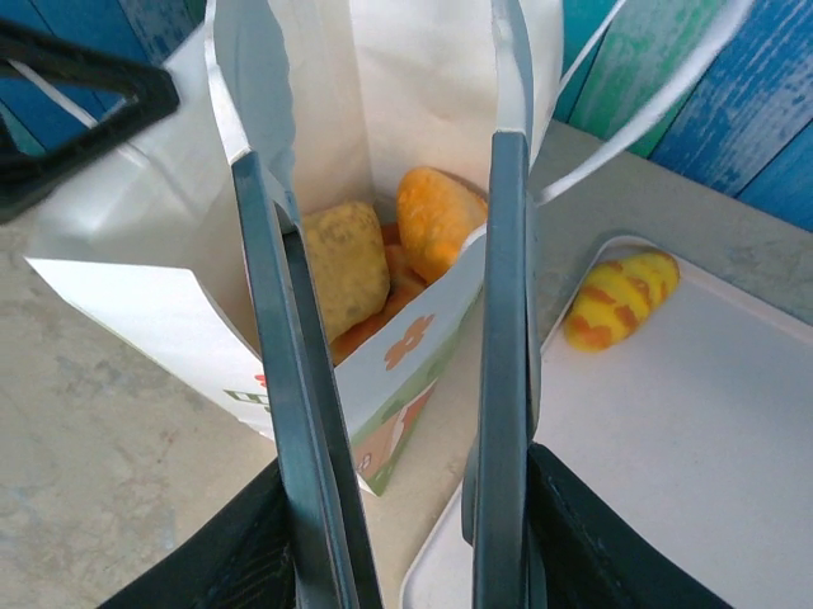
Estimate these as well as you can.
Suppose the tall white paper bag seen at column 127, row 273 moved straight down the image without any sideways drift. Would it end up in the right half of the frame?
no
Which way, right or left, is the wrong direction to pan the camera to centre the tall white paper bag seen at column 127, row 273?
right
